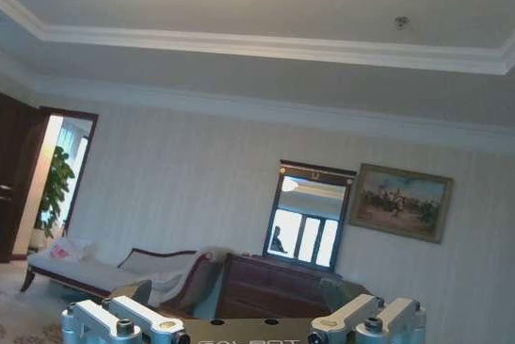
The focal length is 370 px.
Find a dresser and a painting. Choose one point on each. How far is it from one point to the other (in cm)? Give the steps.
Dresser: at (263, 286), depth: about 317.2 cm
Painting: at (398, 202), depth: about 340.6 cm
Gap across the image: about 147.3 cm
Depth gap = 340.6 - 317.2 = 23.4 cm
Straight-line distance = sqrt(gap across the image^2 + depth gap^2) = sqrt(147.3^2 + 23.4^2) = 149.1 cm
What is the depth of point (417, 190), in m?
3.375
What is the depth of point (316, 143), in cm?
370.1
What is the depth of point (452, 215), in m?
3.269
